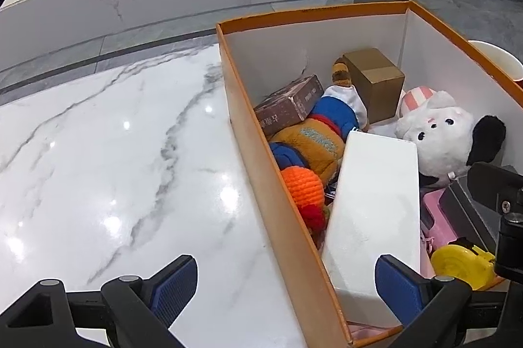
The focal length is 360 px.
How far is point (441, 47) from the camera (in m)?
0.322
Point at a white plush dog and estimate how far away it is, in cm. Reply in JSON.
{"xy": [441, 136], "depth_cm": 28.0}
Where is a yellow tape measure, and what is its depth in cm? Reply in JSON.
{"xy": [463, 263], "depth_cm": 21.2}
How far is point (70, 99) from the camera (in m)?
0.460
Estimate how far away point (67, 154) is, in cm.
38.7
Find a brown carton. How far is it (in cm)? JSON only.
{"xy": [374, 82], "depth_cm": 34.7}
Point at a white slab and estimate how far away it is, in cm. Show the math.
Position in the image: (374, 212)
Endpoints: (329, 220), (421, 241)
Span in pixels = √((421 - 329)² + (241 - 220)²) = 94 px
True span ≈ 6.0 cm
Depth = focal length × true span / span in pixels = 360 × 6.0 / 94 = 23.0 cm
